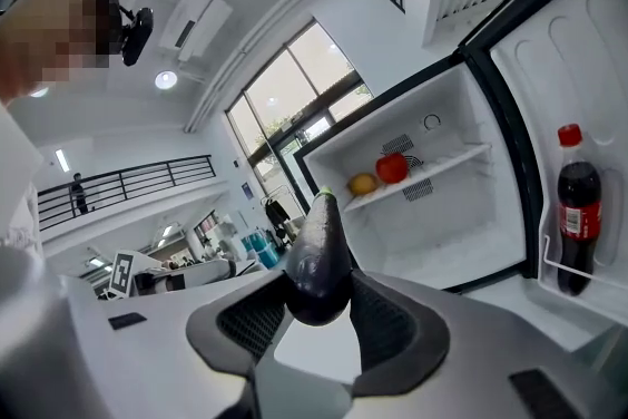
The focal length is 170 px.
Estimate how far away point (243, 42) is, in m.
2.727
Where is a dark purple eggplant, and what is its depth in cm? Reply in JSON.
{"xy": [319, 269], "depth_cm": 9.5}
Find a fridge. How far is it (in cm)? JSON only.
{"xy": [442, 220], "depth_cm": 44.3}
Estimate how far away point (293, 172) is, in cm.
386.6
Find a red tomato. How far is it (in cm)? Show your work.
Pixel: (392, 168)
Edges: (378, 175), (407, 161)
Size in pixels = sqrt((407 - 378)^2 + (175 - 161)^2) = 32 px
Physical size: about 7.6 cm
Distance = focal length * physical size / size in pixels = 170 * 7.6 / 32 = 40.4 cm
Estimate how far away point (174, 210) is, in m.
3.435
